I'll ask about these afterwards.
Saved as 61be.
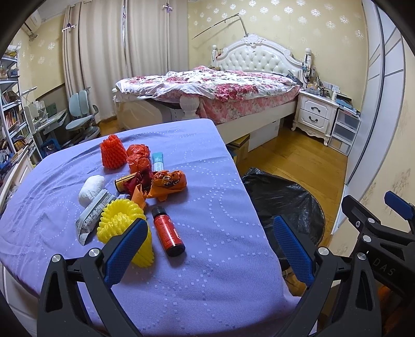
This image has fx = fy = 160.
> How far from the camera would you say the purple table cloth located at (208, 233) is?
7.5 in
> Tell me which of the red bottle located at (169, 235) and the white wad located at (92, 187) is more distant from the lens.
the white wad
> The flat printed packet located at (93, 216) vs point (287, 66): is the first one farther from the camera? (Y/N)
N
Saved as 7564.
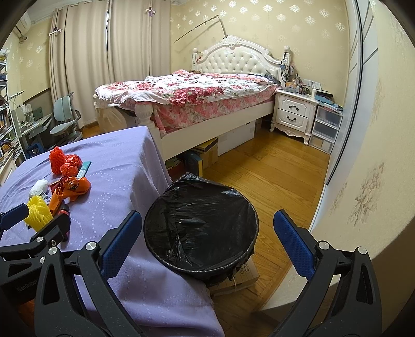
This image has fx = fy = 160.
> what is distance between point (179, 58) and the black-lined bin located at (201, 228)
144.2 in
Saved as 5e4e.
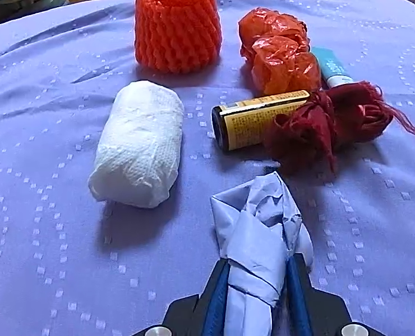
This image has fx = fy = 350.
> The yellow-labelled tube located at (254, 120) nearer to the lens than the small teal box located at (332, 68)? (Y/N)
Y
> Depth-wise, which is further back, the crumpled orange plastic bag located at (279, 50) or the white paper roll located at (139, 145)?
the crumpled orange plastic bag
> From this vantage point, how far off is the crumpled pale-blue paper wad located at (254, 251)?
4.5 in
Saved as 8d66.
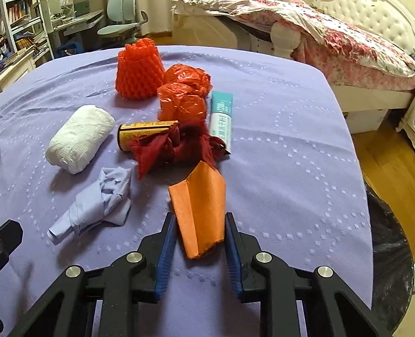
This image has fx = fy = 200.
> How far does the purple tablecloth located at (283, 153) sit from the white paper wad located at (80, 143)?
6.6 in
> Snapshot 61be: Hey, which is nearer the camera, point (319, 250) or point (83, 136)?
point (319, 250)
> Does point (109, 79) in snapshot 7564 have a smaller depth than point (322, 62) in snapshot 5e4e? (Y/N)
N
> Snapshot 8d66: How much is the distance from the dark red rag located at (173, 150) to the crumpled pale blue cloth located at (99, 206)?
2.4 in
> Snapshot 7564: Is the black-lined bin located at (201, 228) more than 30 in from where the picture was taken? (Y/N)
N
